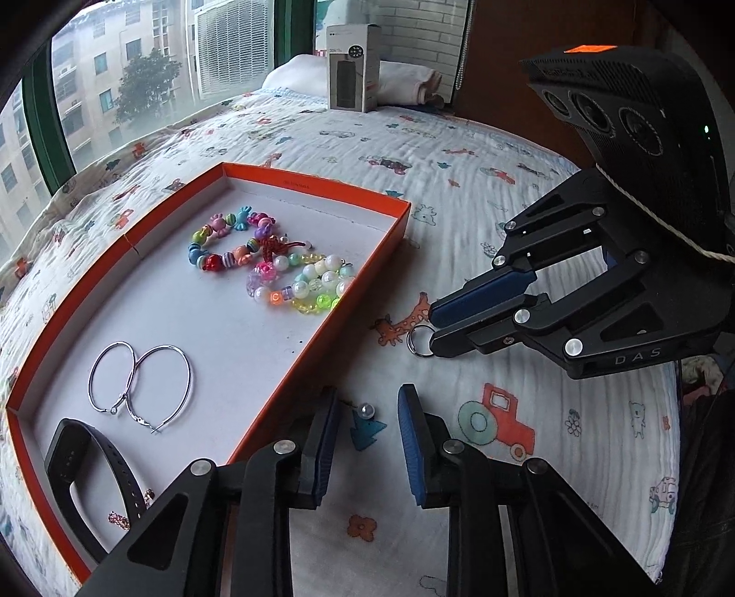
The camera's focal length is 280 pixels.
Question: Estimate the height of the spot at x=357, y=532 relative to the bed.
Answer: 0.000 m

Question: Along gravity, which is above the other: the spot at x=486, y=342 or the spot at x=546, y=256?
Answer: The spot at x=546, y=256

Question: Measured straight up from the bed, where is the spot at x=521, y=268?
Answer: 0.047 m

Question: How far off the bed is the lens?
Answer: 0.131 m

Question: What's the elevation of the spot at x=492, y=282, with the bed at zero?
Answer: 0.037 m

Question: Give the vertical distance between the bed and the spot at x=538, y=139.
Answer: 0.016 m

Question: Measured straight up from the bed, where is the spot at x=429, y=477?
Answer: 0.047 m

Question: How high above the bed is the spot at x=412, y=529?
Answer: 0.000 m

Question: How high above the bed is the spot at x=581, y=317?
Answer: 0.064 m

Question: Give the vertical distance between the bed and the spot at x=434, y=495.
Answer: 0.048 m

